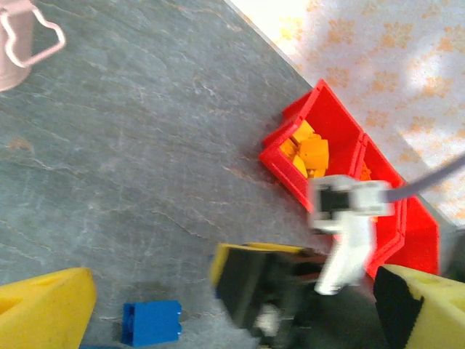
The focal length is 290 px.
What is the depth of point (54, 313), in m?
0.078
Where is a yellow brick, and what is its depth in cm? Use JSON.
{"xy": [298, 163], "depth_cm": 41.8}
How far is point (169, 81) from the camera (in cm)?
37.5
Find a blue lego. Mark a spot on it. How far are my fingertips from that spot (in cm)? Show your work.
Where the fingertips would meet: at (232, 281), depth ≈ 9.4 cm
Blue lego: at (150, 323), depth ≈ 23.2 cm
Ahead = object depth - fingertip depth = 23.2 - 9.4 = 13.8 cm
Right of the fingertips ≈ -6.5 cm
Down from the fingertips ≈ 8.6 cm
Total distance = √(ahead² + right² + down²) = √(13.8² + (-6.5)² + 8.6²) = 17.5 cm
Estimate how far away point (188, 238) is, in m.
0.312
